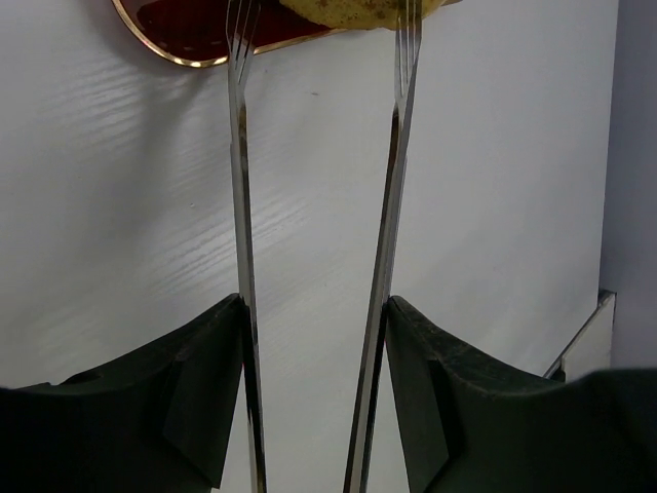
dist the tray at [185, 36] to pixel [505, 219]: 0.330 meters
farthest of pixel [505, 219] and pixel [54, 325]: pixel [505, 219]
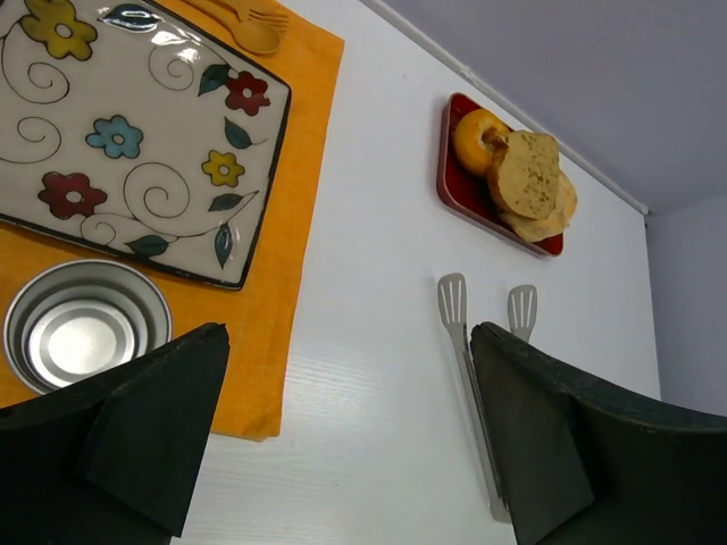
dist the small metal bowl at [82, 329] to the flowered rectangular plate at [126, 149]: 0.137 meters
farthest of pixel [392, 336] and pixel [202, 256]: pixel [392, 336]
